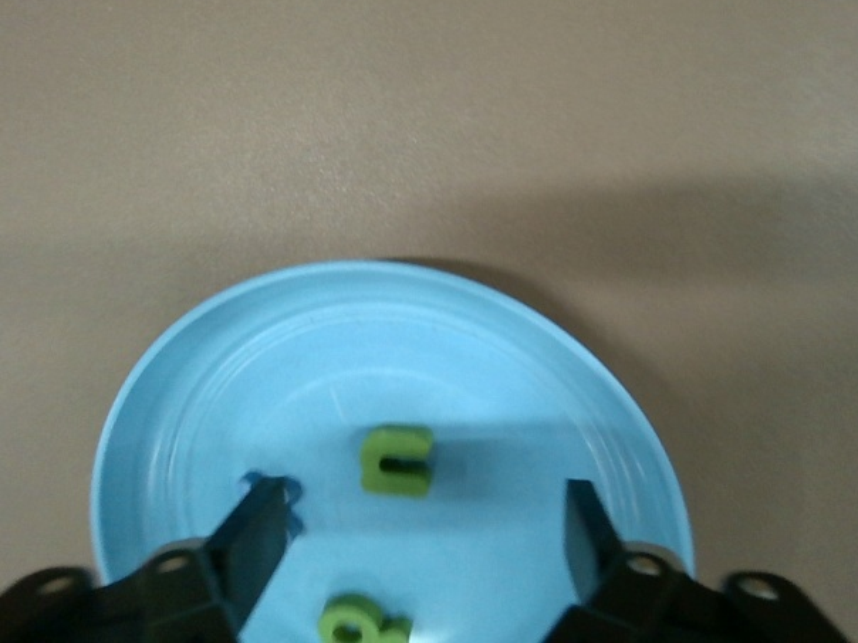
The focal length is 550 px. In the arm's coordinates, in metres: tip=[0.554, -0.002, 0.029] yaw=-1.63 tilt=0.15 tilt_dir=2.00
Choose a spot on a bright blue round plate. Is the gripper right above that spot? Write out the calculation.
Bright blue round plate: pixel (273, 379)
Going straight down, the gripper lands at: (441, 472)
Offset right in the picture ≈ -0.059 m
Offset up in the picture ≈ 0.033 m
Picture right, in the arm's axes = (cos(yaw), sin(yaw)) = (cos(-1.63), sin(-1.63)) = (-0.059, -0.998)
Picture up, in the arm's axes = (-sin(yaw), cos(yaw)) = (0.998, -0.059)
Move = offset right × picture right + offset up × picture up = -0.059 × (-0.059, -0.998) + 0.033 × (0.998, -0.059) = (0.036, 0.057) m
Goal = tip + move = (0.554, -0.002) + (0.036, 0.057) = (0.590, 0.055) m
Distance to move = √(0.036² + 0.057²) = 0.067 m
Lined up (within 0.02 m)? 0.067 ≥ 0.02, so no
